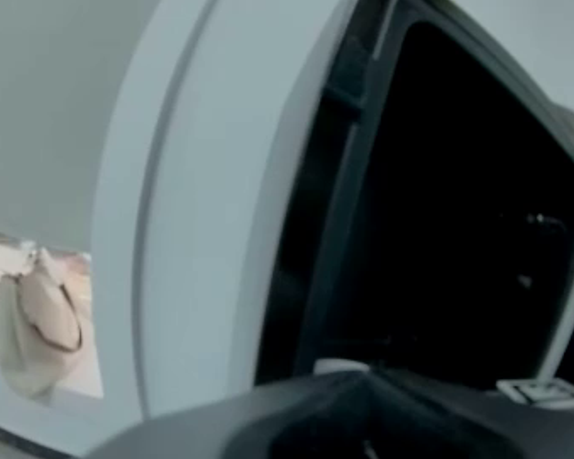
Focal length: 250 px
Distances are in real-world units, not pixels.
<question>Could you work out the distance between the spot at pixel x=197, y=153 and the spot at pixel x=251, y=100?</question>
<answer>13.8 centimeters</answer>
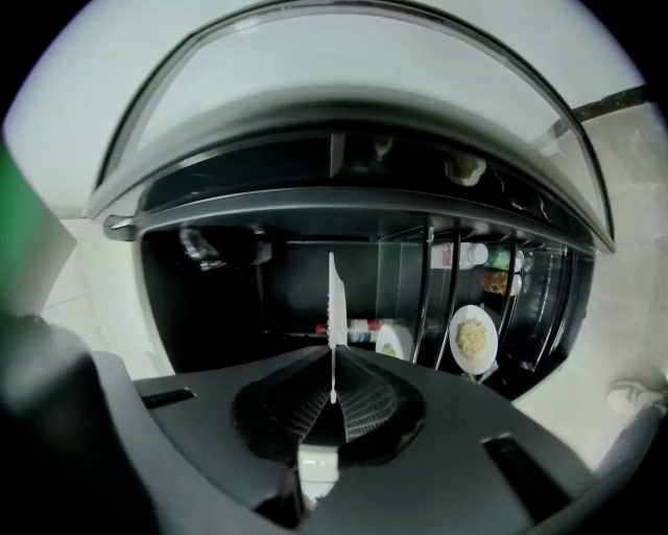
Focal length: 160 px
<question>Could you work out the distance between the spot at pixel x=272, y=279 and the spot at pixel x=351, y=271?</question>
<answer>22.1 centimeters</answer>
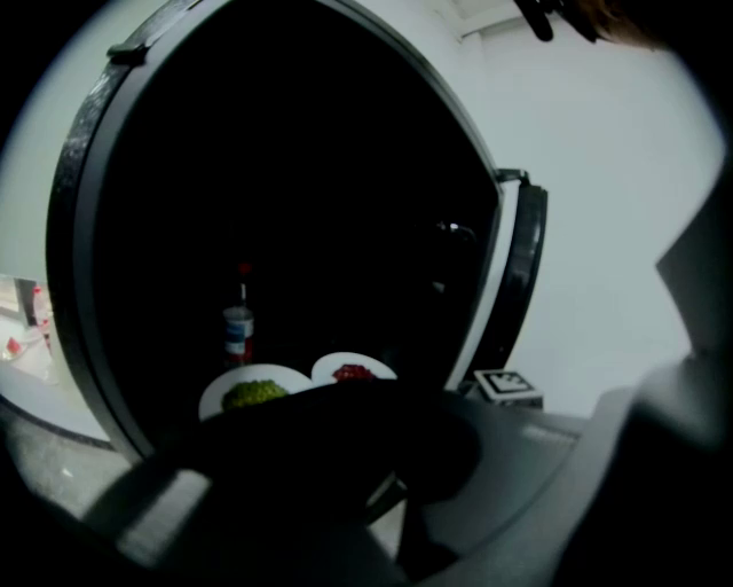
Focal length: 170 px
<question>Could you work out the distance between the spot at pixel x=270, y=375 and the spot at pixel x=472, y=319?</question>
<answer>30.5 centimeters</answer>
